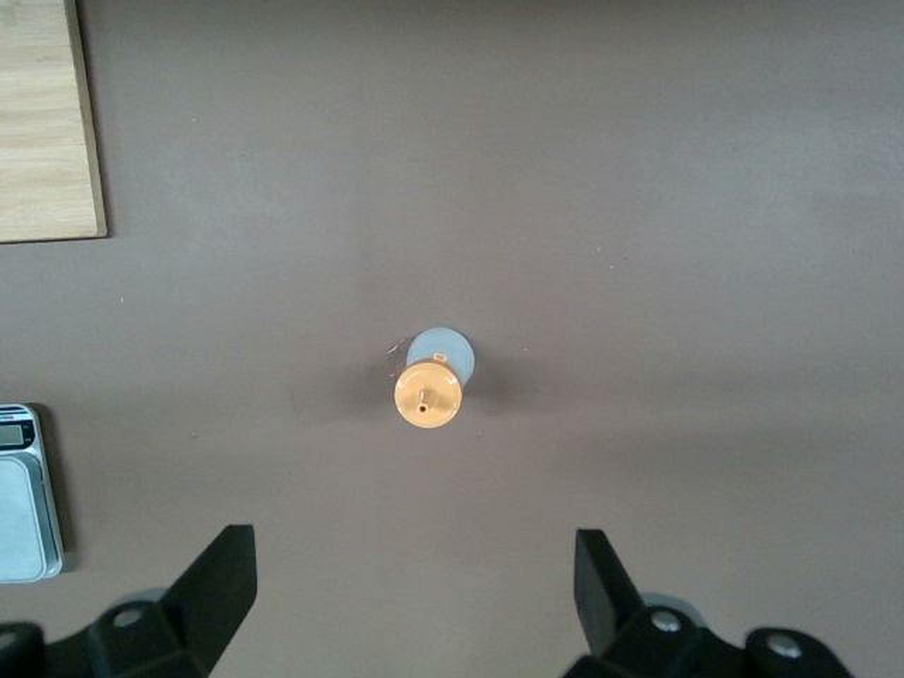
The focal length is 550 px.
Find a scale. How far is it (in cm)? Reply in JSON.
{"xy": [30, 528], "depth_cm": 59.1}
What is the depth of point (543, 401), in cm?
58.9
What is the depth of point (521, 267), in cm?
56.9
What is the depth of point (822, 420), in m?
0.581
